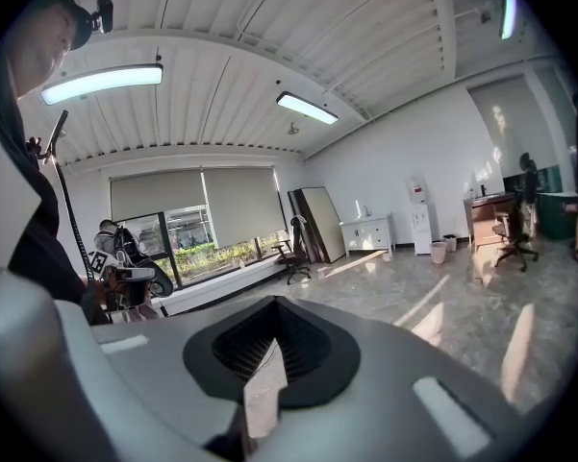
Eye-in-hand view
The point at (281, 216) appears at a camera distance of 3.7 m.
The point at (225, 224) lies at a distance from the point at (248, 140) of about 1.9 m.
Looking through the camera, the point at (225, 224) is about 2.8 m away.
From the viewpoint of this photo, the point at (248, 140) is 2.7 m away.
The point at (263, 279) sits 3.0 m from the camera.
